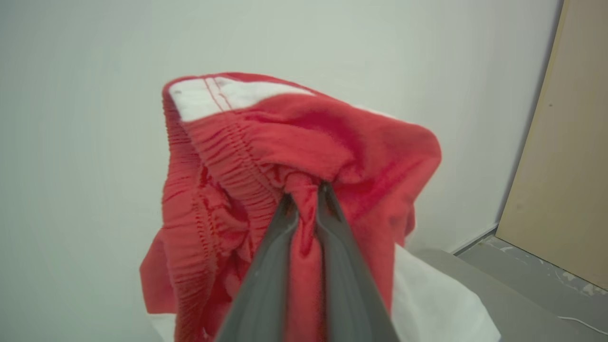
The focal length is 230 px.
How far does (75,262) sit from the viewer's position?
1.273ft

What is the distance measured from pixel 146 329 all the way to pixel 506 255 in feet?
4.673

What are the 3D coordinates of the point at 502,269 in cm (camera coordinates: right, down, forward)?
(87.1, 38.6, 98.7)

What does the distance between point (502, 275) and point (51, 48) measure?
1.456m

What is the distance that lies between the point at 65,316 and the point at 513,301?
930mm

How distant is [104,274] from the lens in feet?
1.368

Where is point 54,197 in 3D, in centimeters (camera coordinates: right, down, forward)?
(-39.6, 2.5, 34.7)

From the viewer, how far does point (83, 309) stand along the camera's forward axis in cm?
41.3

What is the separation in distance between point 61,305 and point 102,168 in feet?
0.916

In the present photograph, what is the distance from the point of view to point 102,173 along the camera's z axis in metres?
0.356

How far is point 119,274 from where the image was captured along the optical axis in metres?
0.430

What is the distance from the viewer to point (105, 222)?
1.291 ft

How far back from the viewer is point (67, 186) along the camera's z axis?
349 mm

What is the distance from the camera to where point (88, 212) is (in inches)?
14.78

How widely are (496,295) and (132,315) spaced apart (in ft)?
2.658

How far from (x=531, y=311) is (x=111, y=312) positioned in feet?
2.901

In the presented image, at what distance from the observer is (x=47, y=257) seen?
364 millimetres

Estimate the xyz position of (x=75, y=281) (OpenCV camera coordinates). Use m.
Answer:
(-0.413, 0.179, 0.395)
